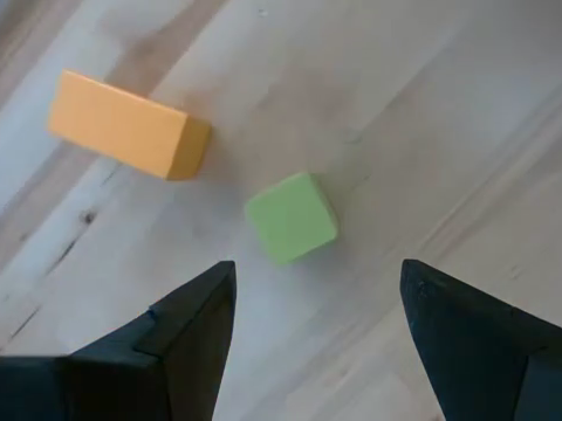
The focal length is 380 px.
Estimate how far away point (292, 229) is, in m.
0.153
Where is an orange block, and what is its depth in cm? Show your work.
Position in the image: (116, 123)
Opposite edges: (116, 158), (139, 97)
Apparent size = √((139 − 116)² + (158 − 97)²) = 65 px
Physical size ≈ 2.8 cm
Distance = focal length × physical size ÷ apparent size = 380 × 2.8 ÷ 65 = 16.4 cm
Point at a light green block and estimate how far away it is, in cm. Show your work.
Position in the image: (290, 214)
Opposite edges: (259, 236), (325, 200)
Apparent size = √((325 − 259)² + (236 − 200)²) = 75 px
Physical size ≈ 3.0 cm
Distance = focal length × physical size ÷ apparent size = 380 × 3.0 ÷ 75 = 15.2 cm
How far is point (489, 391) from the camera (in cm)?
6.8
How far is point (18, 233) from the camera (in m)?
0.207
